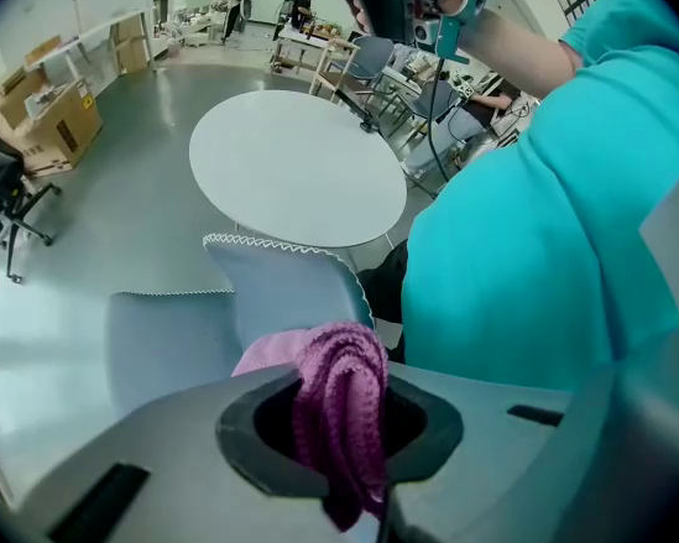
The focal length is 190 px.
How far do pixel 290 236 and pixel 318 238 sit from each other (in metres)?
0.05

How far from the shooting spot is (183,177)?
855mm

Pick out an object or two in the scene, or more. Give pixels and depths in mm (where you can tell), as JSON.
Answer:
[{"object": "seat", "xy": [161, 349]}, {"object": "table", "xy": [298, 170], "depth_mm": 348}, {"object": "purple cloth", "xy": [348, 377]}]

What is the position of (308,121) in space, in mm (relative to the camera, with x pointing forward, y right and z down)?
(403, -77, -387)

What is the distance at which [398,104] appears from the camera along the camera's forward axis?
7.039ft

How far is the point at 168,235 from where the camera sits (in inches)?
29.66

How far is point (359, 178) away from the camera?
1.332 feet

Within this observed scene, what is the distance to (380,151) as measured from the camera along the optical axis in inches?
18.38

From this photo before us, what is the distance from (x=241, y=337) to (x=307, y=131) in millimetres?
524

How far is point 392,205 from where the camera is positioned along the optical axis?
1.367 feet

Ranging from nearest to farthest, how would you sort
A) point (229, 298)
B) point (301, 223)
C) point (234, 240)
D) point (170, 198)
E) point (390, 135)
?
point (234, 240) < point (301, 223) < point (229, 298) < point (170, 198) < point (390, 135)

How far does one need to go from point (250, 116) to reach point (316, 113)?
181mm

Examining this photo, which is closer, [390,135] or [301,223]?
[301,223]

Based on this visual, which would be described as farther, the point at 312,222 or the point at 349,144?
the point at 349,144

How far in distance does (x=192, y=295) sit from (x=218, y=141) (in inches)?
13.98

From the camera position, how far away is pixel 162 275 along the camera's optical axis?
699 millimetres

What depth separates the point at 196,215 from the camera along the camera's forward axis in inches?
33.24

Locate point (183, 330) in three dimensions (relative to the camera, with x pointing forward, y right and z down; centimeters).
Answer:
(35.2, -36.4, 14.2)
